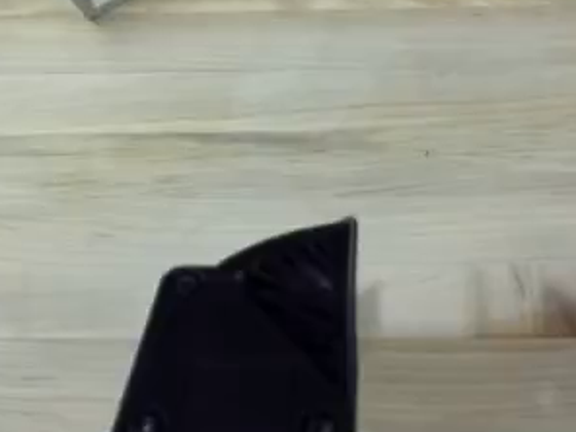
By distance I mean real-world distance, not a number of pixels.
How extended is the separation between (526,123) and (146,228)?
262 millimetres

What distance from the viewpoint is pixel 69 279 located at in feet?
1.574

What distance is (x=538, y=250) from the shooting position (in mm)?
436

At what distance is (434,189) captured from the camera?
1.499 feet

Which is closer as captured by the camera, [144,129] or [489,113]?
[489,113]

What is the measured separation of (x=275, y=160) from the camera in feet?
1.575

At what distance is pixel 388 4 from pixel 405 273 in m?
0.196

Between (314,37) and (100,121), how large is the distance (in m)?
0.161

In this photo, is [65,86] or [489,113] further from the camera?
[65,86]

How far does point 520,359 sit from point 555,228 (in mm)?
85

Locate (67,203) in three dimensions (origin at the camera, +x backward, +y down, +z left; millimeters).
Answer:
(-494, -9, 147)

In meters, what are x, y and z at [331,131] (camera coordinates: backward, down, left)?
(-0.479, -0.058, -0.030)

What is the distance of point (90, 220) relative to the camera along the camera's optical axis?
48.9 cm

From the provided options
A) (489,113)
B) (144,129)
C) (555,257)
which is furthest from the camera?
(144,129)

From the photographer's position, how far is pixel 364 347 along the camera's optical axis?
1.433 ft

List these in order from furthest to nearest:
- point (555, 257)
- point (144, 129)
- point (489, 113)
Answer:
point (144, 129) → point (489, 113) → point (555, 257)

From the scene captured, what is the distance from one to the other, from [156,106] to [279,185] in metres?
0.107

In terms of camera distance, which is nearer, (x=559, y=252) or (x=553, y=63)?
(x=559, y=252)

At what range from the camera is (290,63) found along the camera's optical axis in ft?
1.635

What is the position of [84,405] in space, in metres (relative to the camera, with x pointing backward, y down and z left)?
(-0.456, 0.117, 0.124)

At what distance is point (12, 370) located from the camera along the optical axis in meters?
0.470

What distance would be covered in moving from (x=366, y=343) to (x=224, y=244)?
0.369 ft

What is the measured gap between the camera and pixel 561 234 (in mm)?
436
